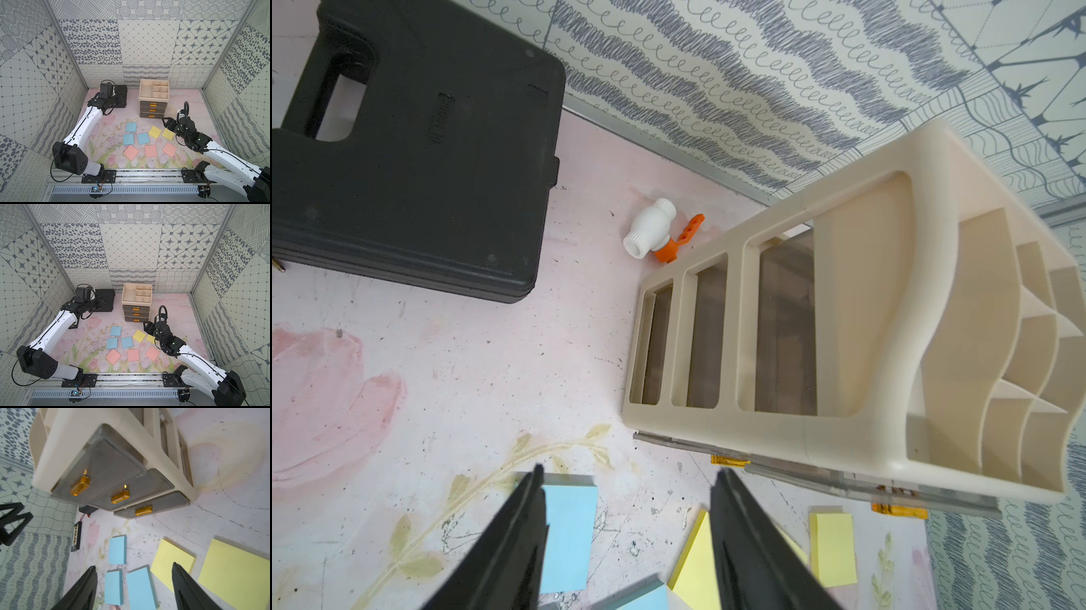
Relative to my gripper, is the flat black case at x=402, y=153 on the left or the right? left
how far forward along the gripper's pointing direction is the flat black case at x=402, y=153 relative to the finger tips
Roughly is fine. 207mm
